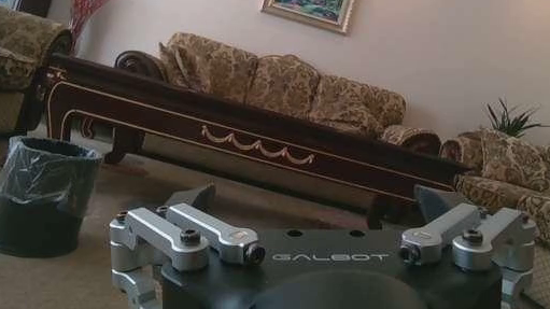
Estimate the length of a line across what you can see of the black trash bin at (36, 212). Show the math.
Actual span ~ 32.9 cm
Edges: (24, 256), (57, 141)
Apparent span = sqrt((57 - 24)**2 + (256 - 141)**2) = 120 px
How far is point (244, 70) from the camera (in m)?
3.45
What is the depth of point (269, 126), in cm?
165.8
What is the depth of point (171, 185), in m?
2.19
